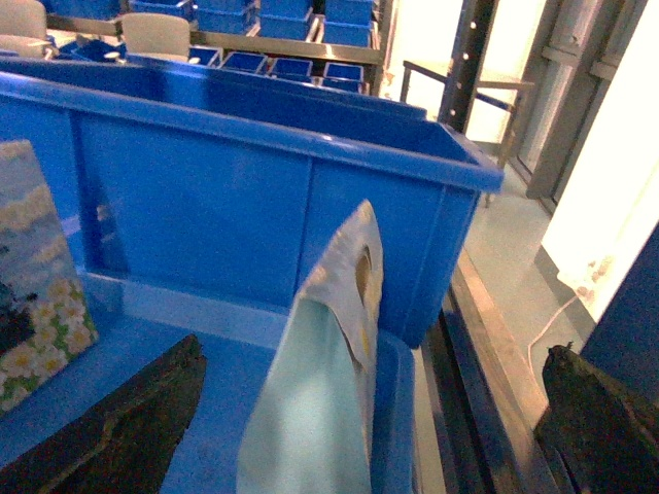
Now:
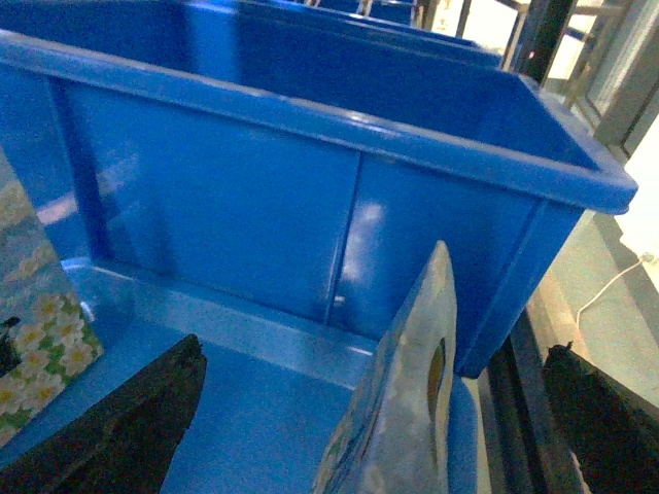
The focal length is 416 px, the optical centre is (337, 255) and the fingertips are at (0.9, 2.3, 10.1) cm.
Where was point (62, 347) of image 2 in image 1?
[67, 327]
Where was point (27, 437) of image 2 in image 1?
[36, 399]
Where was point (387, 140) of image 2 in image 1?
[331, 147]
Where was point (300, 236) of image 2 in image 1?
[268, 232]
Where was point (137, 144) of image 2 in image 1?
[137, 165]
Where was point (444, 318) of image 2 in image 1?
[368, 237]
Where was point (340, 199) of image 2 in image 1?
[298, 198]
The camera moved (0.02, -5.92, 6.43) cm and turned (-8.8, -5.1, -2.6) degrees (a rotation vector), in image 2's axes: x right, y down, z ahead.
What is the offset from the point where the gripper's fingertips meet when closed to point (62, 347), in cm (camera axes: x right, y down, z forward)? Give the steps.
In image 1: (67, 327)
Lens distortion: small
Without the rotation = (67, 327) rotated by (8.8, 5.1, 2.6) degrees = (118, 250)
Disparity in y = 250 - 347 = -97 px
Pixels from centre = 250 - 255 = -5 px
Depth = (focal length * move down - pixels from centre * move ahead) / disparity = (416 * (-5.92) - (-5) * 6.43) / (-97) = (-2462.72 - (-32.15)) / (-97) = -2430.57 / (-97) = 25.1 cm
Right of the camera ~ -16.8 cm
Down from the camera ~ 5.6 cm
Offset = (right, down, depth) - fingertips = (-16.8, 5.6, 25.1) - (0.9, 2.3, 10.1) = (-17.7, 3.3, 15.0) cm
Between the fingers? no
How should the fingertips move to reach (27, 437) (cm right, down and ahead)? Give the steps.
In image 1: (36, 399)
Lens distortion: small
Without the rotation = (36, 399) rotated by (8.8, 5.1, 2.6) degrees = (94, 313)
Disparity in y = 313 - 437 = -124 px
Pixels from centre = 313 - 255 = 58 px
Depth = (focal length * move down - pixels from centre * move ahead) / disparity = (416 * (-5.92) - 58 * 6.43) / (-124) = (-2462.72 - 372.94) / (-124) = -2835.66 / (-124) = 22.9 cm
Right of the camera ~ -17.3 cm
Down from the camera ~ 10.1 cm
Offset = (right, down, depth) - fingertips = (-17.3, 10.1, 22.9) - (0.9, 2.3, 10.1) = (-18.2, 7.8, 12.8) cm
Between the fingers? no
